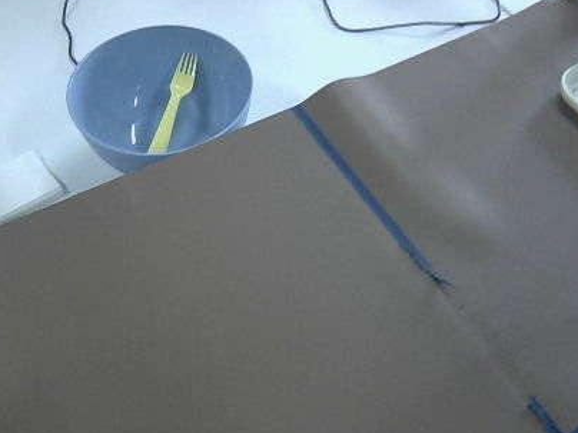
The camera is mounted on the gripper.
Who's farther from the camera here, the spot at pixel <525, 72> or the spot at pixel <315, 406>?
a) the spot at pixel <315, 406> b) the spot at pixel <525, 72>
b
Who's farther from the camera here, the spot at pixel <173, 232> or the spot at pixel <515, 53>?
a) the spot at pixel <173, 232> b) the spot at pixel <515, 53>
b
Find the real distance, not the image one, between the spot at pixel <525, 72> and the spot at pixel <548, 195>.
a) 109 mm b) 296 mm c) 488 mm d) 179 mm
d
What's the length of the vector from the spot at pixel <173, 232> to the spot at pixel <515, 53>?
a) 449 mm b) 697 mm
a
Depth reading at the spot at pixel <170, 270>?
a) 1185 mm b) 574 mm c) 825 mm d) 400 mm
b
What's the depth of the spot at pixel <455, 260> in this frame?
a) 594 mm b) 1065 mm c) 185 mm d) 331 mm
a
Is the spot at pixel <548, 195> at less than 1000 mm from the camera?
a) No b) Yes
b
